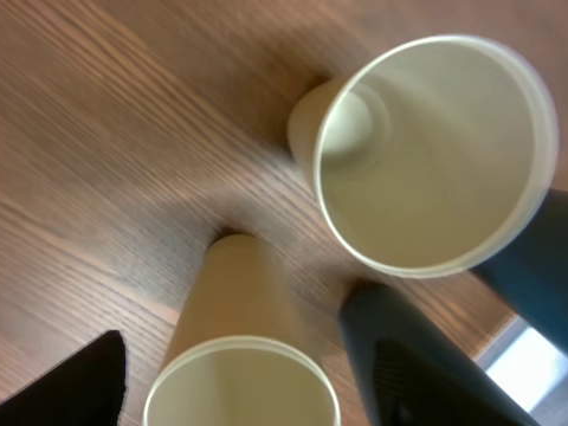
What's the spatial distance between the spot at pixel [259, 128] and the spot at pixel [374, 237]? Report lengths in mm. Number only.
153
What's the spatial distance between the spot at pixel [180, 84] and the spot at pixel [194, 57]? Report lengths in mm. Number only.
23
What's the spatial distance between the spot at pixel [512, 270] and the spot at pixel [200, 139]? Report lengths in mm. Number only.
227
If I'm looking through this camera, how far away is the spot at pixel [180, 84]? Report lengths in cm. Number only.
28.7
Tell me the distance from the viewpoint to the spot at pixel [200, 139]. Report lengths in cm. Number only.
30.0
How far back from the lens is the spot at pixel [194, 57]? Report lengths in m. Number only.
0.283
